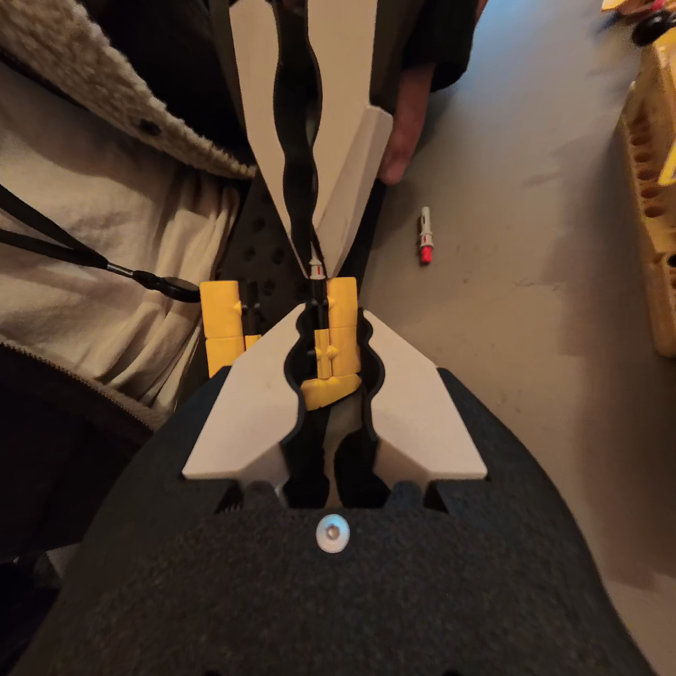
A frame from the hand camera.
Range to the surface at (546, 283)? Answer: 11.9 cm
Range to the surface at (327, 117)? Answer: 9.7 cm
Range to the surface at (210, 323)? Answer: 12.1 cm
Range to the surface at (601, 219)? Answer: 11.5 cm
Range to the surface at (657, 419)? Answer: 9.2 cm
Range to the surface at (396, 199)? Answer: 17.1 cm
